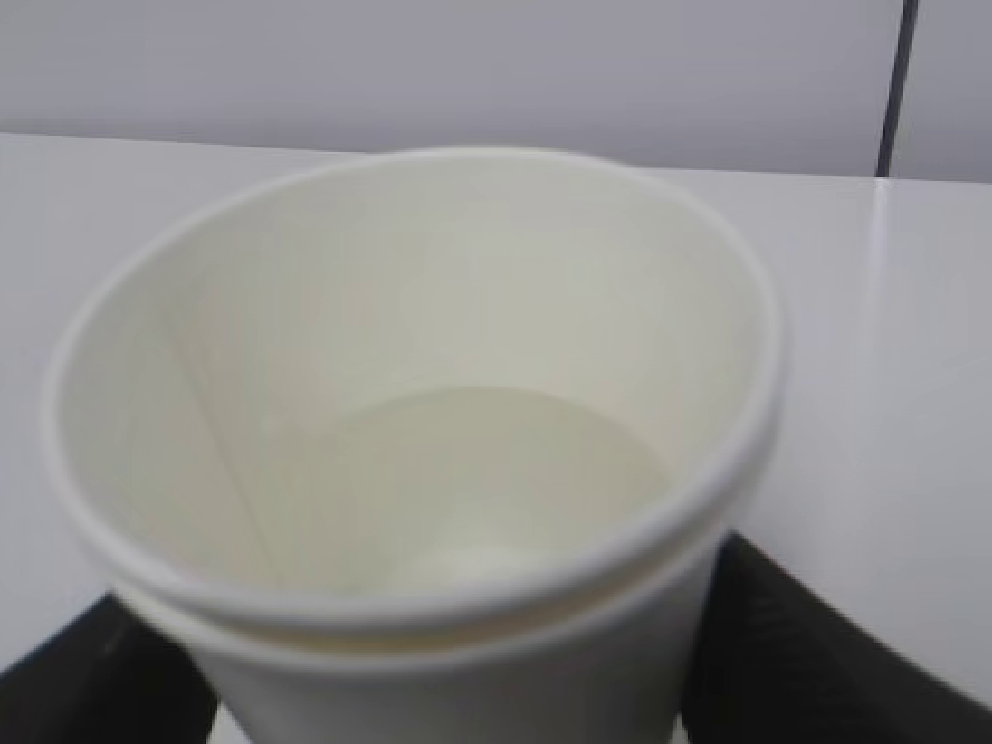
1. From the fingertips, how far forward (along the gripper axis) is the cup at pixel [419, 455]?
2.0 cm
